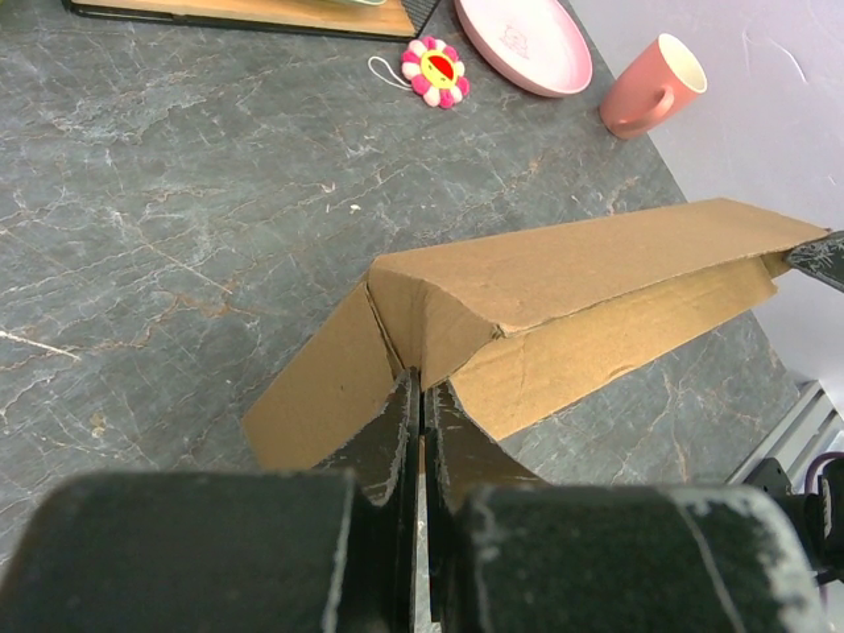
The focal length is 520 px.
Compared with the fingertips, the paper box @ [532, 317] sits off to the side by 0.027 meters right.
